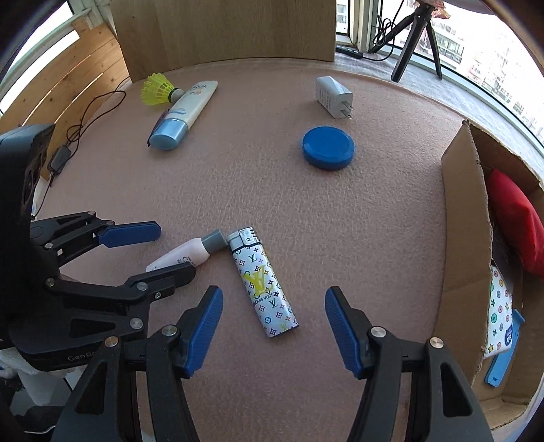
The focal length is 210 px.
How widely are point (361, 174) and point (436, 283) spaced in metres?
0.117

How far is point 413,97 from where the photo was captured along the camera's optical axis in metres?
0.214

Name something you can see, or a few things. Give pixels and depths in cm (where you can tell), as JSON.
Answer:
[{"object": "patterned lighter", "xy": [262, 282], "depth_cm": 14.0}, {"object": "white charger", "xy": [332, 92], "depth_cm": 17.8}, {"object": "blue round lid", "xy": [328, 148], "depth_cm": 17.3}, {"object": "red pouch", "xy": [513, 221]}, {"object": "cardboard box", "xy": [462, 238]}]

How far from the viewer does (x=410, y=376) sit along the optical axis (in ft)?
0.357

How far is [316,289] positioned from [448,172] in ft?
0.576

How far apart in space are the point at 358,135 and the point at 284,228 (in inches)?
5.25

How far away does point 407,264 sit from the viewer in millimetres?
141

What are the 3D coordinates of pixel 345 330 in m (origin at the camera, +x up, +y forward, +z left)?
(-0.041, 0.081, -0.032)

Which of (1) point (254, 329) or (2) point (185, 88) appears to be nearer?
(1) point (254, 329)

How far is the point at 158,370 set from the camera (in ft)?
0.168

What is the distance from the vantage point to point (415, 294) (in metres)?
0.132

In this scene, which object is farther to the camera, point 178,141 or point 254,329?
point 178,141

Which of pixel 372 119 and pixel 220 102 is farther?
pixel 220 102

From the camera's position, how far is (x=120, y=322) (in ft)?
0.248

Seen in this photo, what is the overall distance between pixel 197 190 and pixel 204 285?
91 mm

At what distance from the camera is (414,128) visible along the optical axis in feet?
0.624

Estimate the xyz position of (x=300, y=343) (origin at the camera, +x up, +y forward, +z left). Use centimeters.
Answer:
(-7.5, 13.3, -1.9)

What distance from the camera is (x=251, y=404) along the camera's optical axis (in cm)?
11.8
